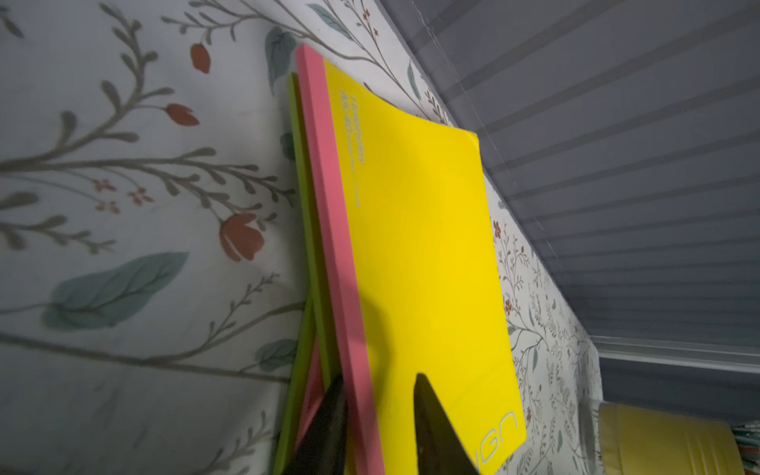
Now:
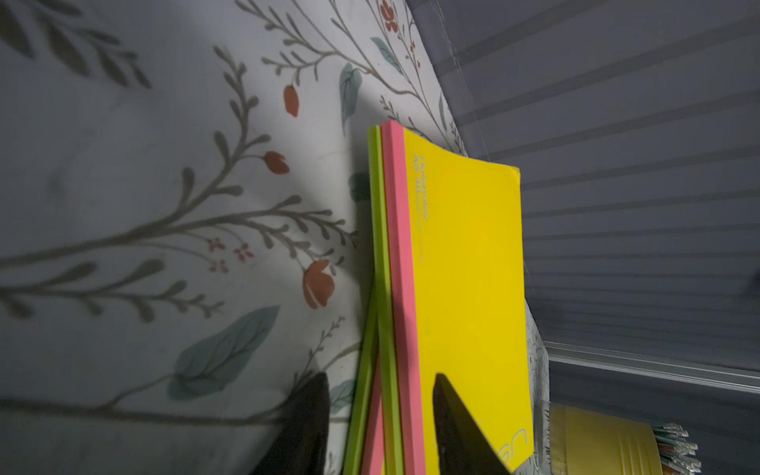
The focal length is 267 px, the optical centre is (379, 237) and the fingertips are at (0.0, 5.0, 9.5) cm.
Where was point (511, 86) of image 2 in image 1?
[492, 46]
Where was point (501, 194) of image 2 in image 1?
[459, 158]
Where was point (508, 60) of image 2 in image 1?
[483, 18]
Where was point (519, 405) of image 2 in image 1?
[506, 384]
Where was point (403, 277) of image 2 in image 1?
[331, 214]
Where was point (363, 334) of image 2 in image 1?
[306, 294]
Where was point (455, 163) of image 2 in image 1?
[399, 116]
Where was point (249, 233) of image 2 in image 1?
[147, 179]
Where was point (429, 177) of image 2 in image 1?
[364, 122]
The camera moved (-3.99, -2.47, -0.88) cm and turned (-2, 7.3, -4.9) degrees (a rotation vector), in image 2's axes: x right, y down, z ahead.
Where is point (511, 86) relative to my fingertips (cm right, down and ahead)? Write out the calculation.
Match in image 1: (492, 46)
Lens distortion: small
Without the rotation = (492, 46) rotated by (2, -7.3, 4.9) degrees = (472, 50)
Parallax in x = 472 - 511 = -39 px
Pixels from centre = 472 - 379 = 93 px
Depth = (focal length * move right - pixels from centre * move ahead) / parallax = (267 * (-3.99) - 93 * (-0.88)) / (-39) = (-1065.33 - (-81.84)) / (-39) = -983.49 / (-39) = 25.2 cm
Right of the camera: about 12.5 cm
Down from the camera: about -13.3 cm
Offset = (right, down, depth) - fingertips = (12.5, -13.3, 25.2) - (0.0, 5.0, 9.5) = (12.5, -18.3, 15.7) cm
Between the fingers? no
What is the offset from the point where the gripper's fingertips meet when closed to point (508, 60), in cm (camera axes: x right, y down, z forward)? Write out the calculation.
Match in image 1: (483, 18)
Lens distortion: small
Without the rotation = (483, 18) rotated by (2, -7.3, 4.9) degrees = (466, 21)
Parallax in x = 466 - 508 = -42 px
Pixels from centre = 466 - 379 = 87 px
Depth = (focal length * move right - pixels from centre * move ahead) / parallax = (267 * (-3.99) - 87 * (-0.88)) / (-42) = (-1065.33 - (-76.56)) / (-42) = -988.77 / (-42) = 23.5 cm
Right of the camera: about 11.4 cm
Down from the camera: about -14.6 cm
Offset = (right, down, depth) - fingertips = (11.4, -14.6, 23.5) - (0.0, 5.0, 9.5) = (11.4, -19.6, 14.0) cm
Between the fingers? no
